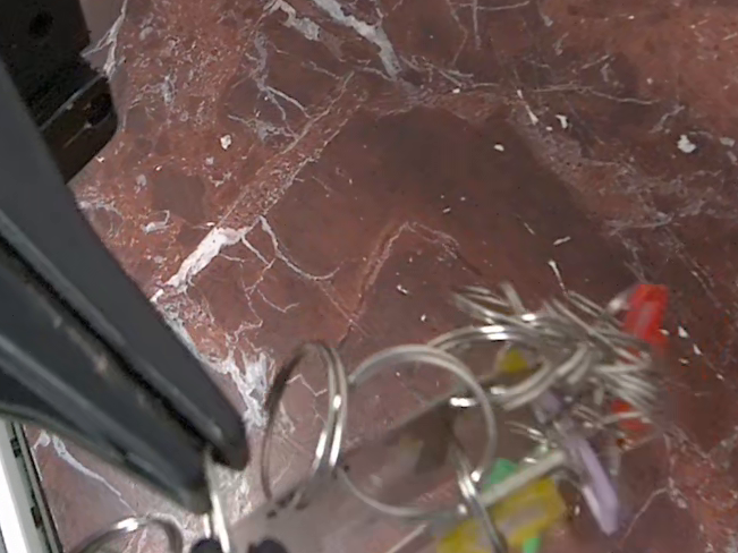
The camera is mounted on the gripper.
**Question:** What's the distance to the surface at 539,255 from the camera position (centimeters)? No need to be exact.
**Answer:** 30 centimeters

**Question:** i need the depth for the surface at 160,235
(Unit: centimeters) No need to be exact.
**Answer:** 35 centimeters

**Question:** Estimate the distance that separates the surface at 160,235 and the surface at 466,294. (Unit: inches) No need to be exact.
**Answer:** 6 inches

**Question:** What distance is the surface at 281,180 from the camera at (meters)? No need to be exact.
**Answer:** 0.34 meters

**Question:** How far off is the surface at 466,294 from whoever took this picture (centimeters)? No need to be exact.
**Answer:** 31 centimeters

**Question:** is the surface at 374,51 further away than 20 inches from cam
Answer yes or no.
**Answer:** no

